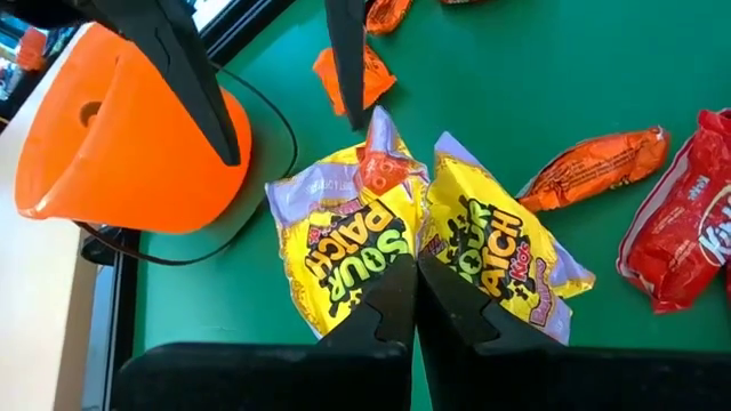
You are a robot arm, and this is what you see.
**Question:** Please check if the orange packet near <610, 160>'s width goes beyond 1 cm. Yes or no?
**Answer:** Yes

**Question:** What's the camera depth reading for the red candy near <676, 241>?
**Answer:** 14.8 cm

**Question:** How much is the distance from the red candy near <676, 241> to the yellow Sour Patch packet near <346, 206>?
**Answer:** 13.4 cm

